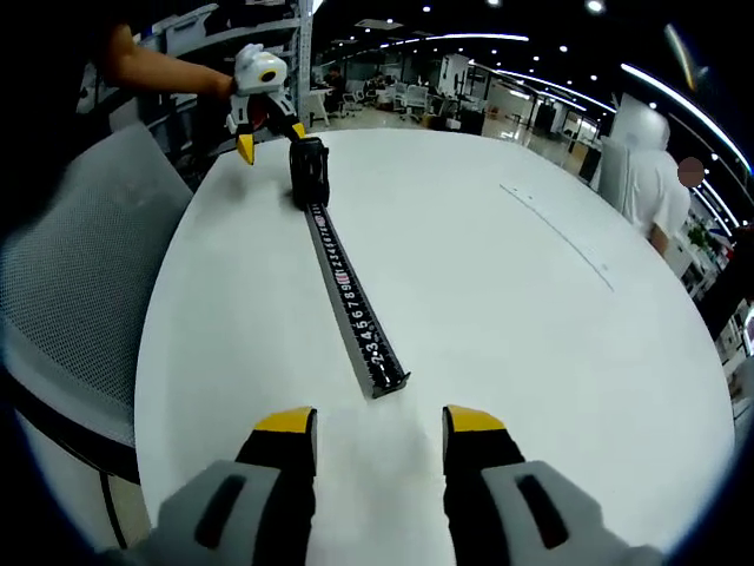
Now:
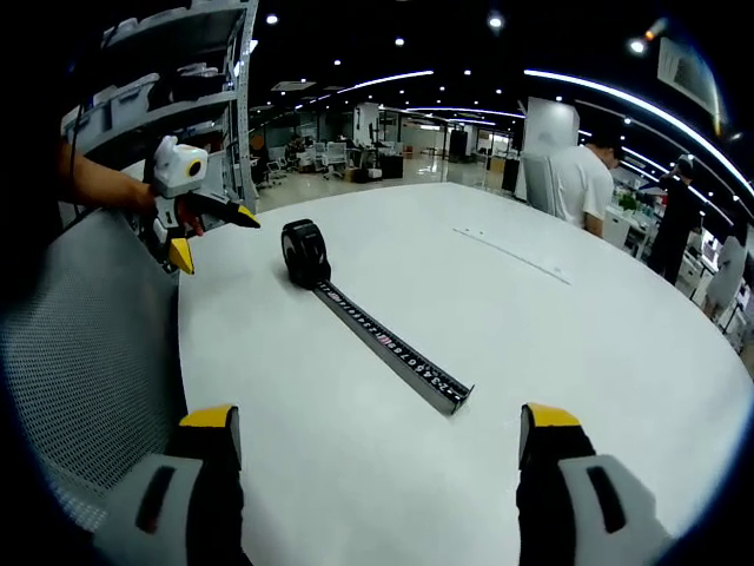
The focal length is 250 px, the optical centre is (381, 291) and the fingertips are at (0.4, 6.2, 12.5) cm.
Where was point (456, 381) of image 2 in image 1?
[395, 357]
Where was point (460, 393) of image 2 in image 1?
[392, 375]
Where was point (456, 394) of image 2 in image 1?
[387, 375]
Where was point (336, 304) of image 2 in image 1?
[317, 229]
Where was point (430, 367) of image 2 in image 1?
[375, 327]
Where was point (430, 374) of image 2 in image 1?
[370, 336]
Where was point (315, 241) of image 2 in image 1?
[313, 158]
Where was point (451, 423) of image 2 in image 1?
[370, 407]
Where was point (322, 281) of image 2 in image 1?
[317, 203]
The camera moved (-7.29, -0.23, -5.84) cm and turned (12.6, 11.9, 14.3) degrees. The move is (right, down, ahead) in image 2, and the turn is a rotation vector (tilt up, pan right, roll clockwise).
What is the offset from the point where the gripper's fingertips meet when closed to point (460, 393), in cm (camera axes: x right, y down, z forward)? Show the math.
In image 1: (392, 375)
Lens distortion: too large to triangulate
Estimated depth ≈ 19.1 cm
Right of the camera ≈ 6.6 cm
Down from the camera ≈ 8.5 cm
Offset = (right, down, depth) - fingertips = (6.6, 8.5, 19.1) - (0.4, 6.2, 12.5) = (6.2, 2.3, 6.6) cm
Would the fingertips close on that exact spot? no
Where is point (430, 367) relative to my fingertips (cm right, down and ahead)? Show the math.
In image 1: (375, 327)
Lens distortion: small
With the camera's turn undone = (375, 327) rotated by (-12.6, -11.9, -14.3) degrees = (338, 394)
Parallax in x = 338 - 430 = -92 px
Pixels from centre = 338 - 381 = -43 px
Depth = (focal length × move right - pixels from centre × move ahead) / parallax = (250 × (-7.29) - (-43) × (-5.84)) / (-92) = (-1822.5 - 251.12) / (-92) = -2073.62 / (-92) = 22.5 cm
Right of the camera ≈ 4.6 cm
Down from the camera ≈ 7.1 cm
Offset = (right, down, depth) - fingertips = (4.6, 7.1, 22.5) - (0.4, 6.2, 12.5) = (4.2, 0.9, 10.0) cm
Would the fingertips close on that exact spot? no
